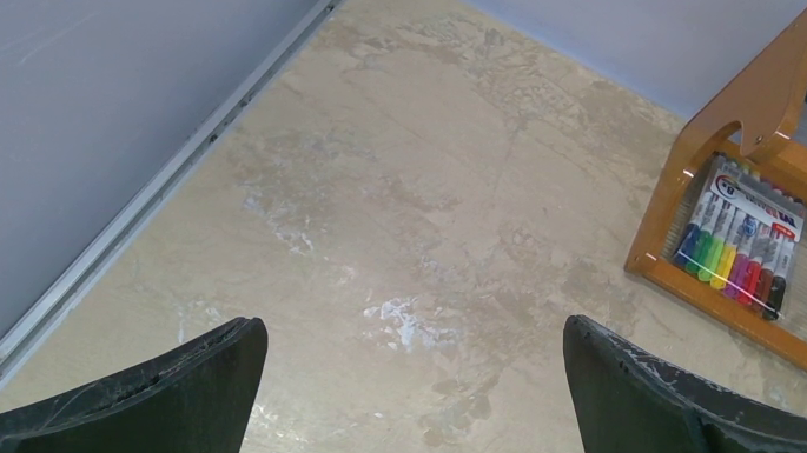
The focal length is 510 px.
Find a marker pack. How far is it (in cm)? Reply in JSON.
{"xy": [741, 234], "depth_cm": 45.3}
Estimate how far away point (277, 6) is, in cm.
50.5
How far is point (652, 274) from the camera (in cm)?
43.3
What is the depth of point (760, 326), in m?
0.43
